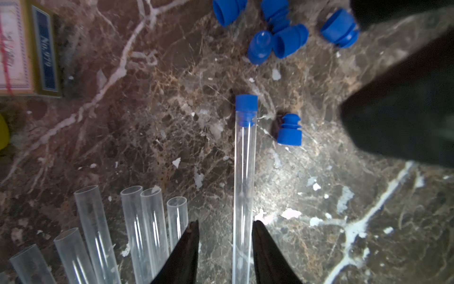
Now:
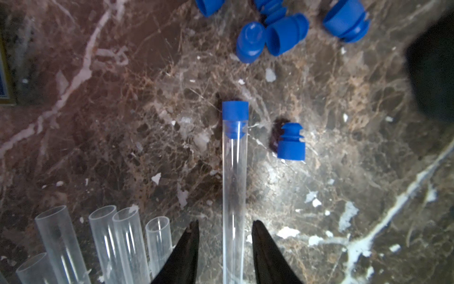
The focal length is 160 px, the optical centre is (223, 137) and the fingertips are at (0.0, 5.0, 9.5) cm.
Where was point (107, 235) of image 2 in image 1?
[134, 212]
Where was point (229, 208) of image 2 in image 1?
[239, 190]
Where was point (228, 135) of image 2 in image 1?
[240, 124]
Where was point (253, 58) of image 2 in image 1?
[262, 60]
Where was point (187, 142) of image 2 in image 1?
[204, 131]
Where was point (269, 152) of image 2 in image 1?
[274, 140]
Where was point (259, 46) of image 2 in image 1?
[267, 50]
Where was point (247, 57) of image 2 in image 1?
[257, 59]
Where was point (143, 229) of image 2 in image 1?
[165, 207]
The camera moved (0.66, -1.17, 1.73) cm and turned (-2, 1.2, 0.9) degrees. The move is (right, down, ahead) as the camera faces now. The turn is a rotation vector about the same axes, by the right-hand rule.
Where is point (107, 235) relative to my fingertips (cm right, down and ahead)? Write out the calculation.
Match in image 1: (134, 212)
Lens distortion: small
Corrected for the turn = (134, 212) rotated by (2, -1.2, -0.9) degrees = (132, 208)
Shift in y = 208 - 235 = -27 px
Pixels from centre = 208 - 137 = 71 px
Depth = (focal length · move down - pixels from centre · move ahead) / shift = (160 · (-1.17) - 71 · 1.73) / (-27) = (-187.2 - 122.83) / (-27) = -310.03 / (-27) = 11.5 cm
Right of the camera ≈ -8.3 cm
Down from the camera ≈ 6.6 cm
Offset = (right, down, depth) - fingertips = (-8.3, 6.6, 11.5) - (0.0, 5.0, 9.5) = (-8.3, 1.6, 2.0) cm
Is that point where the fingertips would close? no
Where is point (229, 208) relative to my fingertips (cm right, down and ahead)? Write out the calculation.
Match in image 1: (239, 190)
Lens distortion: small
Corrected for the turn = (239, 190) rotated by (2, -1.2, -0.9) degrees = (236, 184)
Shift in y = 184 - 208 = -24 px
Pixels from centre = 184 - 137 = 47 px
Depth = (focal length · move down - pixels from centre · move ahead) / shift = (160 · (-1.17) - 47 · 1.73) / (-24) = (-187.2 - 81.31) / (-24) = -268.51 / (-24) = 11.2 cm
Right of the camera ≈ 0.4 cm
Down from the camera ≈ 4.6 cm
Offset = (right, down, depth) - fingertips = (0.4, 4.6, 11.2) - (0.0, 5.0, 9.5) = (0.4, -0.4, 1.7) cm
Is that point where the fingertips would close? no
